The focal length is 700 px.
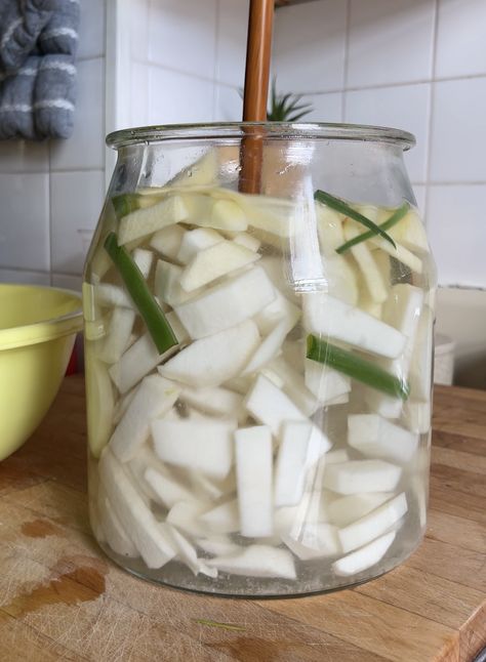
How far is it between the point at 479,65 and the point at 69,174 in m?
0.64

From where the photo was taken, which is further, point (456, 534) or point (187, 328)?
point (456, 534)

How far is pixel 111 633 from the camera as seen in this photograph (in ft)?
1.20

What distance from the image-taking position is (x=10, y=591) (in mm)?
408

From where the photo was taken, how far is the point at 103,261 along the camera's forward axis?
44 centimetres

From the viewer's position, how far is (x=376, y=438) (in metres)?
0.42

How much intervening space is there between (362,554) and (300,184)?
220 mm

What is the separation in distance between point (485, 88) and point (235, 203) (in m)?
0.77

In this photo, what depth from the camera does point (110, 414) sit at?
435 mm

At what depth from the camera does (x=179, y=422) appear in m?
0.39

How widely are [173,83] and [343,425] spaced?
83 centimetres

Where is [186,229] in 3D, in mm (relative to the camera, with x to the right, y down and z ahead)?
(-33, -59, 403)

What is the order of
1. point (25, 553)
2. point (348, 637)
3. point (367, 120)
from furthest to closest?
point (367, 120), point (25, 553), point (348, 637)

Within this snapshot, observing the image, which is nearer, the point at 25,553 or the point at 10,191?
the point at 25,553

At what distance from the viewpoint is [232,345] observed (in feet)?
1.27

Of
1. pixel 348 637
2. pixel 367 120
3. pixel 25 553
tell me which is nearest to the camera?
pixel 348 637

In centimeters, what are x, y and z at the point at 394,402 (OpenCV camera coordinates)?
(9, 4, 42)

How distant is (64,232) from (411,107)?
0.58 m

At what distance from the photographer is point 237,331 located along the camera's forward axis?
15.2 inches

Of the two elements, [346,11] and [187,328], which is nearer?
[187,328]

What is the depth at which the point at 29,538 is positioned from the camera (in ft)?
1.56

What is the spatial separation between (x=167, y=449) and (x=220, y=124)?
0.61 feet

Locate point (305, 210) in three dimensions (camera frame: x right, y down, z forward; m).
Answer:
(0.04, -0.07, 0.40)
